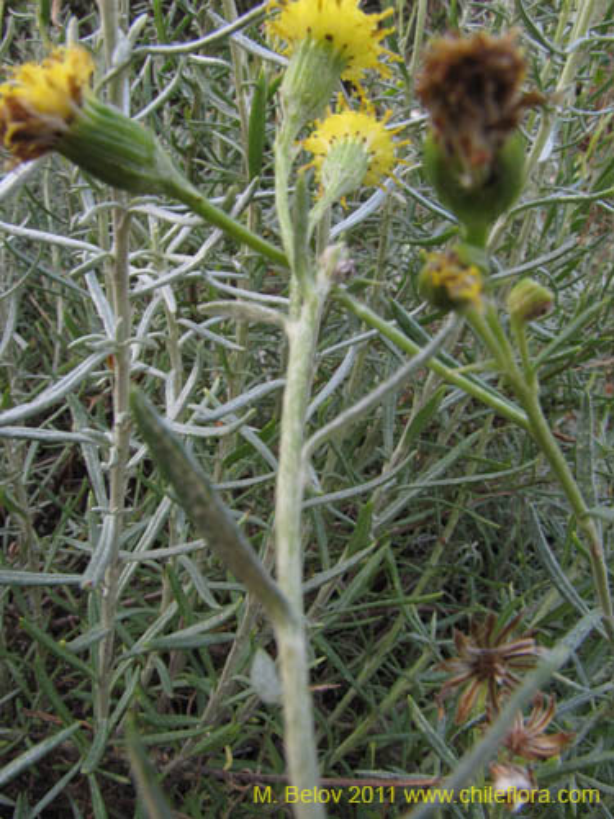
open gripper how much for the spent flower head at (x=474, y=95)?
1.2 cm
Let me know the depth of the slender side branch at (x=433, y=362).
11.9 cm
